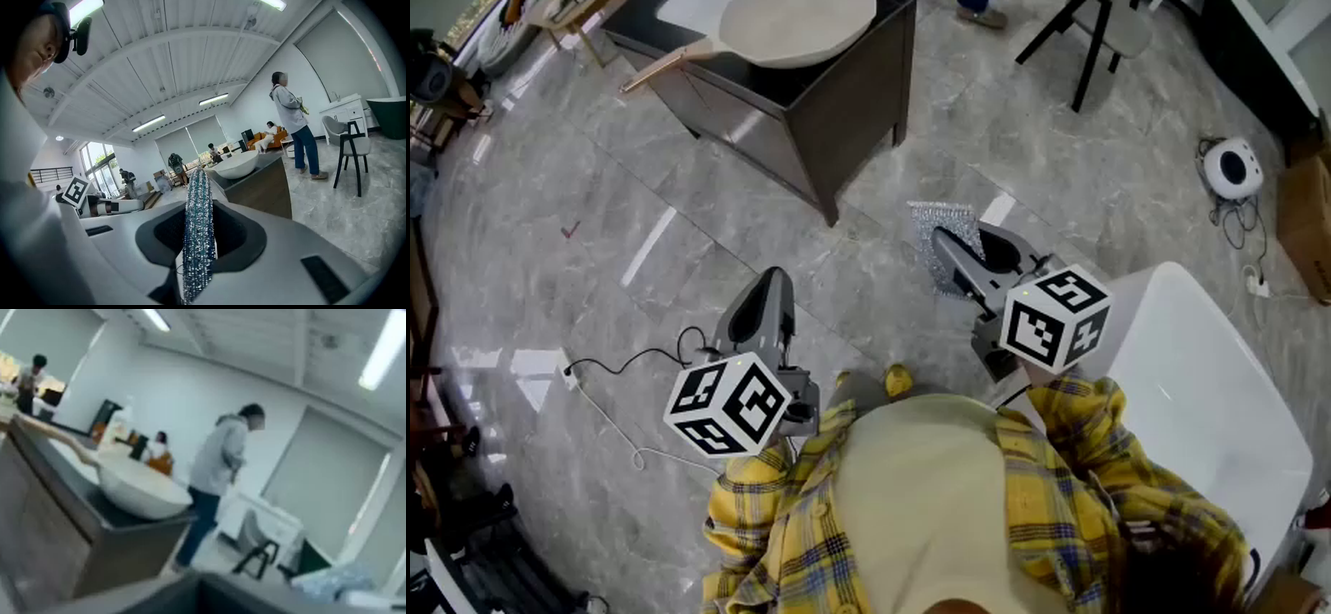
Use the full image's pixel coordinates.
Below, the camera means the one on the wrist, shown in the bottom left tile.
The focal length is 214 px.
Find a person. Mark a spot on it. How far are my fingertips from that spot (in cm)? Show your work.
Where the fingertips would meet: at (211, 565), depth: about 11.0 cm
Person: at (216, 473), depth: about 169.9 cm
Ahead = object depth - fingertip depth = 169.9 - 11.0 = 158.9 cm
Right of the fingertips: about 14.4 cm
Down from the fingertips: about 0.0 cm
Straight-line distance = sqrt(ahead^2 + right^2 + down^2) = sqrt(158.9^2 + 14.4^2 + 0.0^2) = 159.6 cm
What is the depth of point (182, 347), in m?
4.010
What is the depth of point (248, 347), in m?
3.147
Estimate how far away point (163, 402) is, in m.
4.056
